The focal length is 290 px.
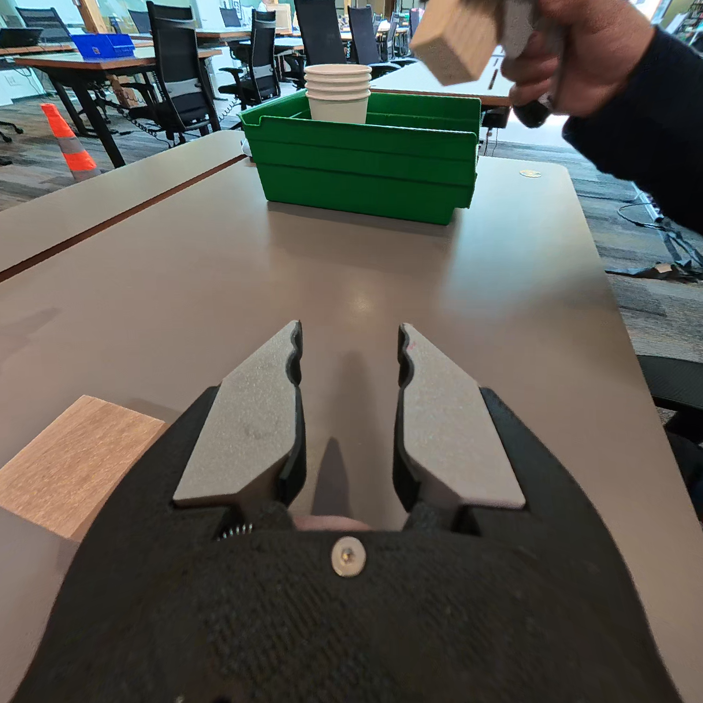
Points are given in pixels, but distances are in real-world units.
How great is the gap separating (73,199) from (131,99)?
5620 mm

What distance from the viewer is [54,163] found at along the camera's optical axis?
2.858 m

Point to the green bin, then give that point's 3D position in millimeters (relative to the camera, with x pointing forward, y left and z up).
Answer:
(365, 167), at (355, -17, 222)

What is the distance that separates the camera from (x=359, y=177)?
1.206ft

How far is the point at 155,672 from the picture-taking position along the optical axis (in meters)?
0.038

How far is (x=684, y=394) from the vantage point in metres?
0.391

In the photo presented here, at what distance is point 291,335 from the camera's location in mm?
119

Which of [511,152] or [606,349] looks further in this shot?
[511,152]

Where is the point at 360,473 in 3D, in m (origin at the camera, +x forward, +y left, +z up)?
(0.175, -0.005, -0.073)

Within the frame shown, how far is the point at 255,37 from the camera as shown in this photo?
2.721 m

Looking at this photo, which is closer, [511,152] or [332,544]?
[332,544]

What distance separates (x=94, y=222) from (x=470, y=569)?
534mm

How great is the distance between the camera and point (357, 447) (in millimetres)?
185

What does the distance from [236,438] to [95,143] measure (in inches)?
195.59

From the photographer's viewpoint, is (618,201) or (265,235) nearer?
(265,235)

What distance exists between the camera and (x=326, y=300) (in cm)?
28.2

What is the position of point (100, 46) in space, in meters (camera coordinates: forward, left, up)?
(1.956, 1.665, 2.024)

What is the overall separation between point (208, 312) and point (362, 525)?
219 mm
